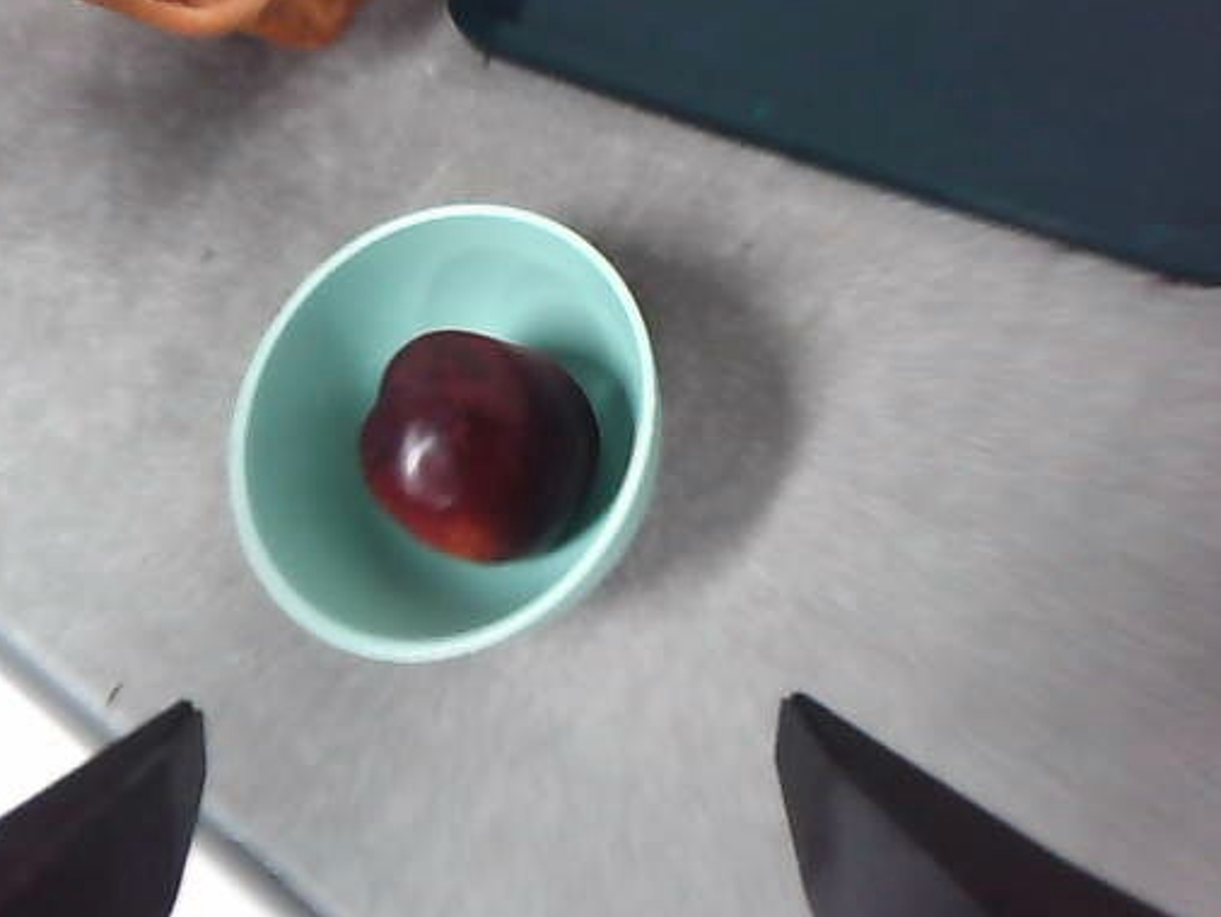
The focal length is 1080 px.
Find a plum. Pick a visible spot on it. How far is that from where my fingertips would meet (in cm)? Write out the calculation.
Where the fingertips would meet: pixel (498, 733), depth ≈ 12.3 cm
Plum: pixel (476, 440), depth ≈ 26.3 cm
Ahead = object depth - fingertip depth = 26.3 - 12.3 = 14.0 cm
Right of the fingertips ≈ -0.4 cm
Down from the fingertips ≈ -3.7 cm
Total distance = sqrt(ahead^2 + right^2 + down^2) = sqrt(14.0^2 + (-0.4)^2 + (-3.7)^2) = 14.5 cm
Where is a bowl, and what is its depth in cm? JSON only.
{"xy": [290, 476], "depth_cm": 31.6}
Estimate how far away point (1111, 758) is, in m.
0.24
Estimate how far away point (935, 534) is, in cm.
27.2
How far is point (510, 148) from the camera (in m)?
0.35
